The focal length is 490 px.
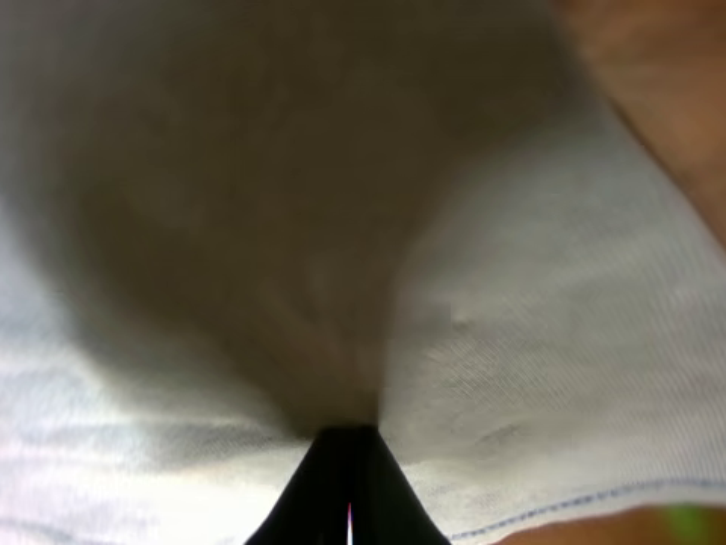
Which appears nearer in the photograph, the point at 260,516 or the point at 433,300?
the point at 433,300

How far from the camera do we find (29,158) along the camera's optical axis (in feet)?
0.197

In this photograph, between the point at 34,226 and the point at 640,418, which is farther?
the point at 640,418

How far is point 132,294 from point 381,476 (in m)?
0.047

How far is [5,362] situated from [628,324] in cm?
10.8

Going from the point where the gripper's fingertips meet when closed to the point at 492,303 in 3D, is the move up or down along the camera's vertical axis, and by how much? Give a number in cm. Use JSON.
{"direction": "up", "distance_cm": 2.9}

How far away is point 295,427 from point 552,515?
75 mm

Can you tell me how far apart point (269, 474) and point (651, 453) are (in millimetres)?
84

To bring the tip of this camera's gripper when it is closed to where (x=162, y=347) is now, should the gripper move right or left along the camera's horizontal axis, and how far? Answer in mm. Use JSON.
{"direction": "left", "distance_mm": 31}

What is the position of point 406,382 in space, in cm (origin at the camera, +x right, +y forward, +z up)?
(0.8, 9.2, -2.1)

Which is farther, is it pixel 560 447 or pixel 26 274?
pixel 560 447

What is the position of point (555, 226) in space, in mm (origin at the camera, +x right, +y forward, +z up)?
(28, 72, 7)

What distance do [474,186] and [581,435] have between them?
0.067m

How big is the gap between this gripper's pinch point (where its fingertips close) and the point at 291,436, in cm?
1.3

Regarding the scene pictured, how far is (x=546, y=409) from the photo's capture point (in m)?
0.099

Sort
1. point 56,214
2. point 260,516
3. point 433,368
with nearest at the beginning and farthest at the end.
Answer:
point 56,214, point 433,368, point 260,516

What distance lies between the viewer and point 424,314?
0.082 m

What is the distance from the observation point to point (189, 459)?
0.343ft

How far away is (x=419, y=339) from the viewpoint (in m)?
0.086

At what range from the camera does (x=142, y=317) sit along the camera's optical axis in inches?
3.09

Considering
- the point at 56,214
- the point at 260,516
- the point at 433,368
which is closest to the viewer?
the point at 56,214

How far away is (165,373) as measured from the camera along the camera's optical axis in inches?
3.42

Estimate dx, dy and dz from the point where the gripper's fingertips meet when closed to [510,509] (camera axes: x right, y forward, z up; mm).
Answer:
(40, 30, -26)

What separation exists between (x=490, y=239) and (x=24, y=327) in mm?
75

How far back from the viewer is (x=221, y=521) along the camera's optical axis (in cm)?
12.3

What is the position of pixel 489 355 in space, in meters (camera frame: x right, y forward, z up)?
(0.023, 0.089, -0.015)

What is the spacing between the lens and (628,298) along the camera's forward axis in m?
0.082
